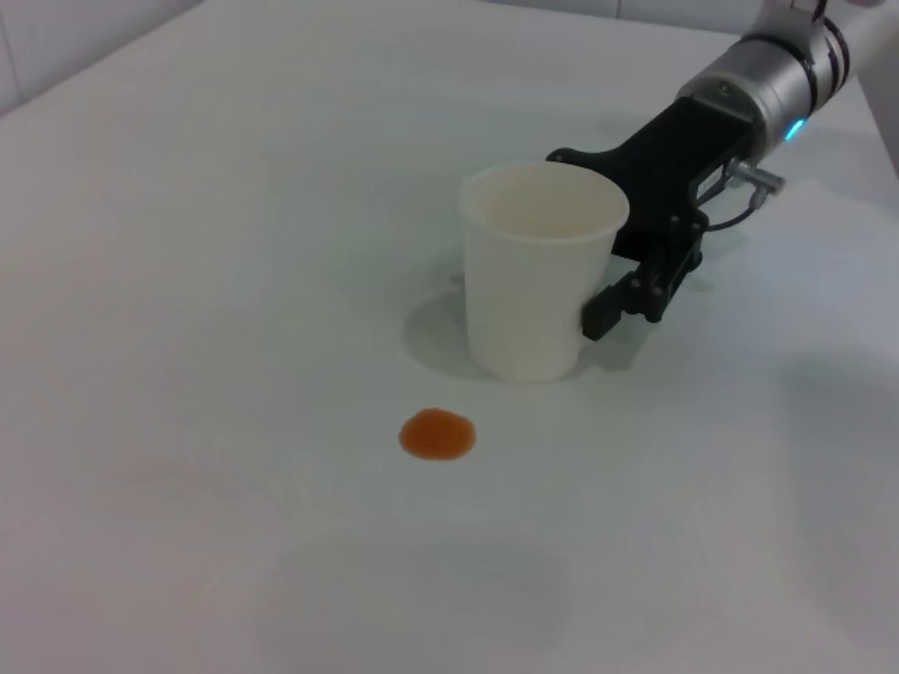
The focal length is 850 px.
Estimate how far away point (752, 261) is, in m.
0.49
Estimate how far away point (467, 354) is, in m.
0.40
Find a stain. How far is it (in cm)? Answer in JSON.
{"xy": [437, 434], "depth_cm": 35.8}
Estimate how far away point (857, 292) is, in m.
0.47
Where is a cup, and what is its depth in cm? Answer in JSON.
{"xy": [541, 268], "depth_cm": 35.1}
